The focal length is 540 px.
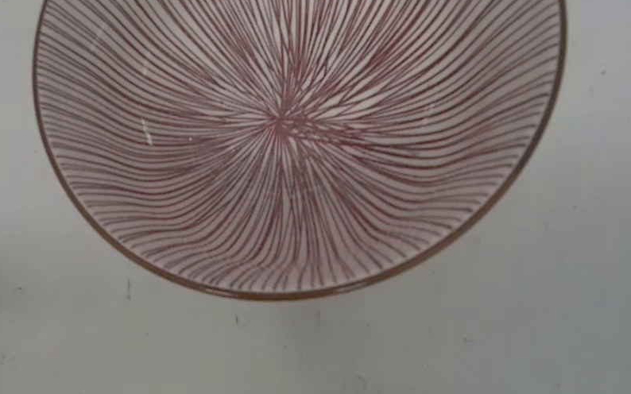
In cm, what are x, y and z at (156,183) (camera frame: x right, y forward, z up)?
(-4.5, 14.5, 0.3)

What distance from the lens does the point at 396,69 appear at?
0.156 meters

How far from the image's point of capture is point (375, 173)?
6.03 inches

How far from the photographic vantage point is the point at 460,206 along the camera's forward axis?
115mm

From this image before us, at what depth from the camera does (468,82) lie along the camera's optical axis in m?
0.143

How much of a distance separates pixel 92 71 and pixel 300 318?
0.288ft

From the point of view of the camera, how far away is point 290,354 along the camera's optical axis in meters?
0.151

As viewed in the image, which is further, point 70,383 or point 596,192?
point 596,192

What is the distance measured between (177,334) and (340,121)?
0.249ft

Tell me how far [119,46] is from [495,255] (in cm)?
11.9

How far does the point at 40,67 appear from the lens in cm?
12.7

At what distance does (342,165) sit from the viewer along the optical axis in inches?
6.14

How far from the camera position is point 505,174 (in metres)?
0.114

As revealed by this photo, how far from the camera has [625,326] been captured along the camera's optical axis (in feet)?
0.512

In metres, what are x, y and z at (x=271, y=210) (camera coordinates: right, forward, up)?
(-0.013, 0.151, -0.004)

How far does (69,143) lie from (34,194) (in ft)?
0.175

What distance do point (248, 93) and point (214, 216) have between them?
4.0 cm

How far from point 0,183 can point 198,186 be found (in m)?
0.076

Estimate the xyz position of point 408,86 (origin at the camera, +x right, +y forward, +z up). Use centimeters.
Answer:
(2.4, 15.4, 2.8)
